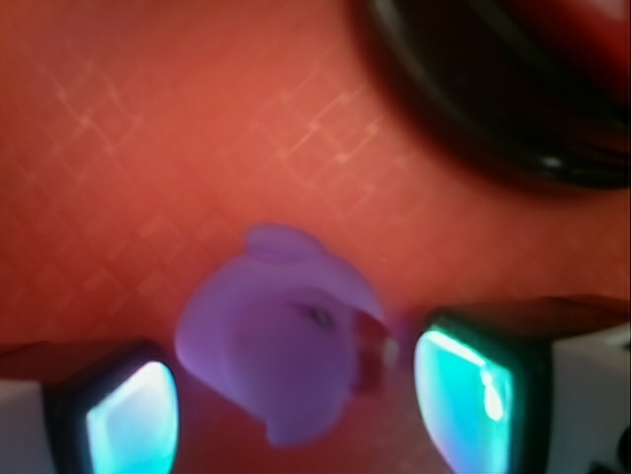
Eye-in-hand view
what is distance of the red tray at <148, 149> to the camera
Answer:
about 6.3 centimetres
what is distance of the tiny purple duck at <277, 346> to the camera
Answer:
about 6.3 centimetres
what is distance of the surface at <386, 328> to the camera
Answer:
about 6.4 centimetres
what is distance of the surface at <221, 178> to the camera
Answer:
about 6.4 centimetres
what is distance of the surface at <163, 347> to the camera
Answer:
about 6.3 centimetres
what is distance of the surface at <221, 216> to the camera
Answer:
about 6.4 centimetres
